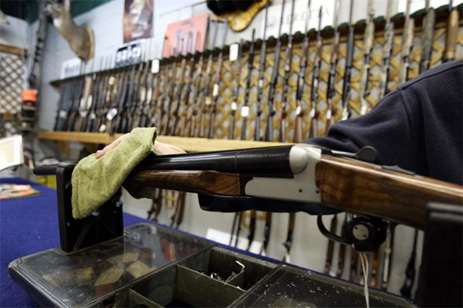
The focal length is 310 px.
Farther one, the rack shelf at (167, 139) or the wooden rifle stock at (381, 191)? rack shelf
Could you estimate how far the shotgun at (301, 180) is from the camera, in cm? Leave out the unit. 53.0
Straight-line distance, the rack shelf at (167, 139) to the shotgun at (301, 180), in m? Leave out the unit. 1.904
